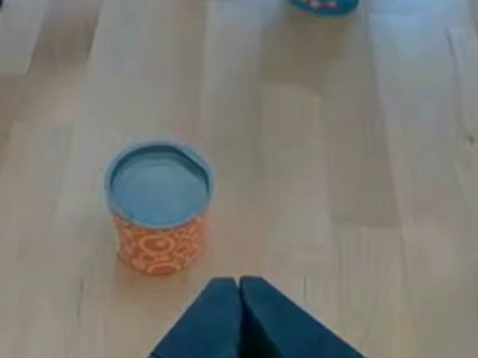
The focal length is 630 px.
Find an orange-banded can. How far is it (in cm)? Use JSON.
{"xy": [159, 177], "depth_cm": 38.8}
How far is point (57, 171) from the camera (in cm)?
45.2
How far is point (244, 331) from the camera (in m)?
0.09
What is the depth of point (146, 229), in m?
0.37
